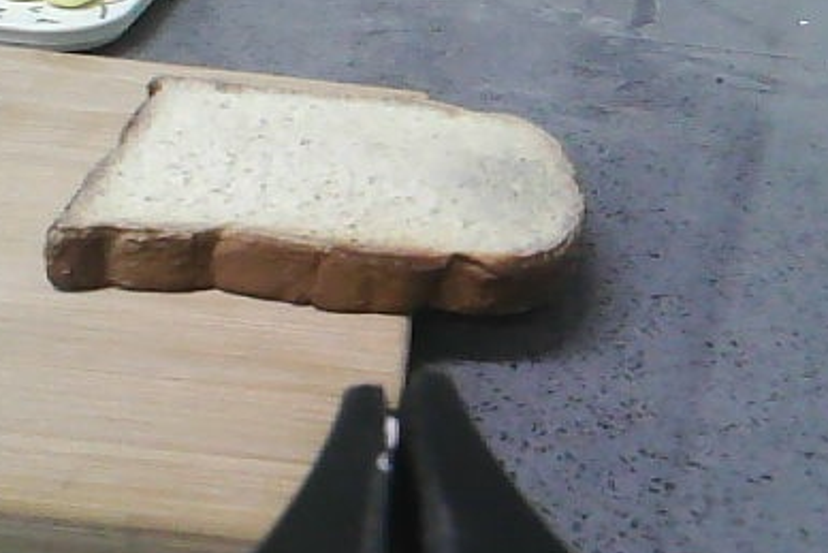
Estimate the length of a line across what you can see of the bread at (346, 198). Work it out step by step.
Physical size ≈ 13.6 cm
Edge pixels: (87, 177), (583, 218)
Apparent size = sqrt((583 - 87)^2 + (218 - 177)^2) = 498 px
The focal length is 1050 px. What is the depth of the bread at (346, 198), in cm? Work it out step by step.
Depth = focal length * physical size / apparent size = 1050 * 13.6 / 498 = 28.7 cm
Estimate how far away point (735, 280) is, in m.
0.332
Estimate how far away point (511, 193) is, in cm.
30.1
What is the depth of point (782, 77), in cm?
52.2
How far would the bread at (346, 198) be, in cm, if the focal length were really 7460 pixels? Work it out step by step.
Depth = focal length * physical size / apparent size = 7460 * 13.6 / 498 = 203.7 cm
